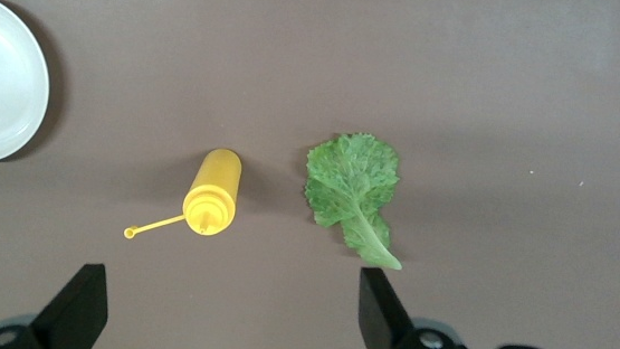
- Looking at a transparency of this image from its reverse side, is the yellow squeeze bottle at (209, 204) to the right or left?
= right
- To look directly at the yellow squeeze bottle at (209, 204), should a person sharing the camera's viewpoint turn right or left?
= left
- Which sideways direction, left or right, would bring the gripper nearer to the lettuce leaf as the camera sees it?
= right
